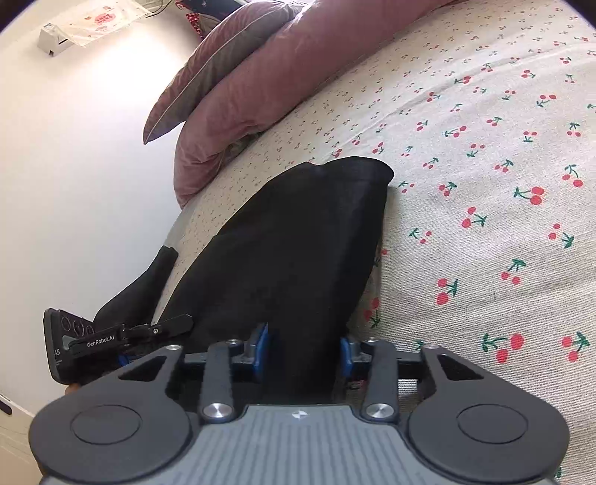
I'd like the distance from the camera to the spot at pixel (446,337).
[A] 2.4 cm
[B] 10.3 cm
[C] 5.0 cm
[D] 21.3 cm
B
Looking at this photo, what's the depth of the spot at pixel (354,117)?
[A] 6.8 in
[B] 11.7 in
B
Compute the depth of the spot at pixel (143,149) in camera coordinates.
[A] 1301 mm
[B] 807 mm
A
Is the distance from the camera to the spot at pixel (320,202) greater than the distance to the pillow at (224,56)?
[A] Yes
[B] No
B
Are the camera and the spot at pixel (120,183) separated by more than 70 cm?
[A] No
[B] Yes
B
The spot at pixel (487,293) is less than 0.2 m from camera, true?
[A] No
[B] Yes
B
